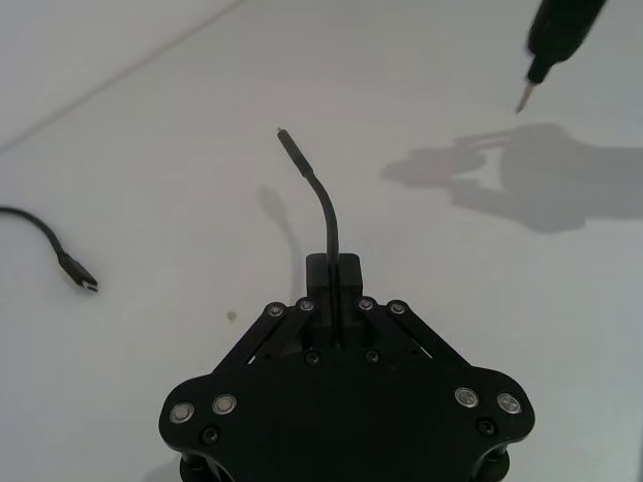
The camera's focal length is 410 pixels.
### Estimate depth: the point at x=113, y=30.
42.8 centimetres.

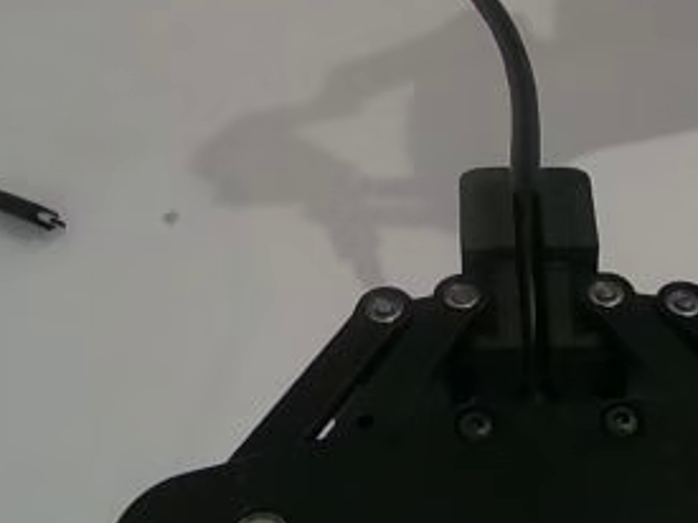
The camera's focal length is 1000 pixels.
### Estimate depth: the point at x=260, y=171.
33.6 centimetres.

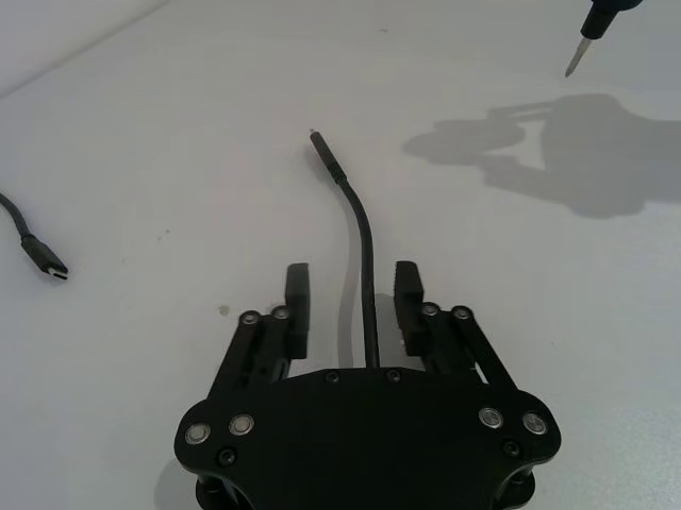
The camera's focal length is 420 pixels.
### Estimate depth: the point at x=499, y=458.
9.2 centimetres.

